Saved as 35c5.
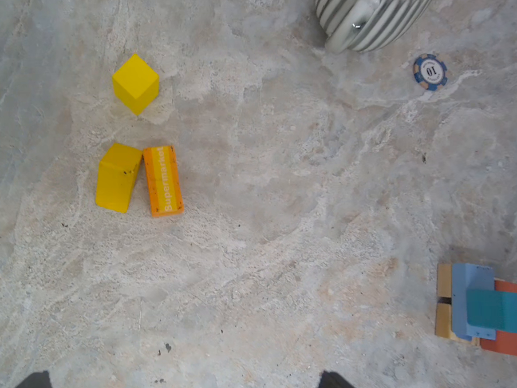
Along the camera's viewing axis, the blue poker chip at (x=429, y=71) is 40 cm out.
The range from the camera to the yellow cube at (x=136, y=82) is 25 cm.
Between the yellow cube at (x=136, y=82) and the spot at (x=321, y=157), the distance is 19 cm.
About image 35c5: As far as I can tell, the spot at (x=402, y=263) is 34 cm from the camera.
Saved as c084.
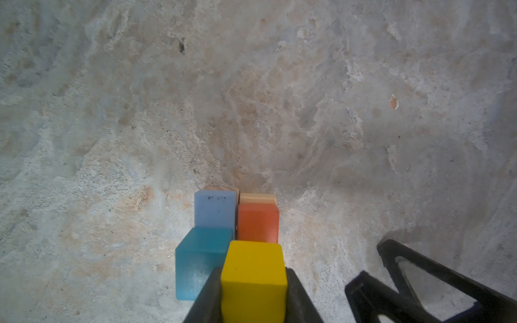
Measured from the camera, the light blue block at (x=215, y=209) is 13 cm away.
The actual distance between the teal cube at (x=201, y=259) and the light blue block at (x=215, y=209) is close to 3 cm.
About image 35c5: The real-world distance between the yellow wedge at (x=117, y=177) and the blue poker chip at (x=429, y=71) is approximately 36 cm.
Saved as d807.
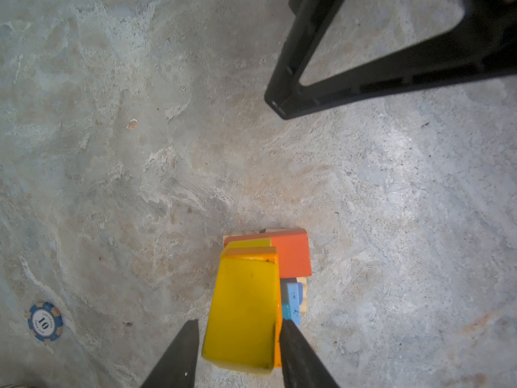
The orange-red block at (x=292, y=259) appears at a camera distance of 15 cm.
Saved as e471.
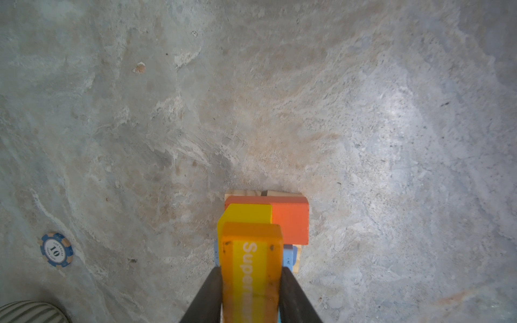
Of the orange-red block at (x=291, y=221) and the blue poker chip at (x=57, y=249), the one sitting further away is the blue poker chip.
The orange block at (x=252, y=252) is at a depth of 8 cm.
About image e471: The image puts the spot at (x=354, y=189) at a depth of 15 cm.
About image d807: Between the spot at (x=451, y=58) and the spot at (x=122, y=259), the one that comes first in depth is the spot at (x=451, y=58).
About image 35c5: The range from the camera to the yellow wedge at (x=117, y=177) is 23 cm.
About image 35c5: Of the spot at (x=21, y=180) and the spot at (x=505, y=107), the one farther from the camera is the spot at (x=505, y=107).
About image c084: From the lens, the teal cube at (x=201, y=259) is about 10 cm away.
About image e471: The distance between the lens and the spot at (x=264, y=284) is 8 cm.
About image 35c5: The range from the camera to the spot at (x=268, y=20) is 35 cm.
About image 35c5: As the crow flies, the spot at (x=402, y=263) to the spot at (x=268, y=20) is 27 cm.
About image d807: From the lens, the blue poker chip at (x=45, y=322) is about 20 cm away.
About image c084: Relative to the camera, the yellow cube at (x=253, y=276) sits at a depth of 8 cm.
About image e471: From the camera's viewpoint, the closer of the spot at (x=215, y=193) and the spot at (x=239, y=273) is the spot at (x=239, y=273).
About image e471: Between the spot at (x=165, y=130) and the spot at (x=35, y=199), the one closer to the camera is the spot at (x=165, y=130).
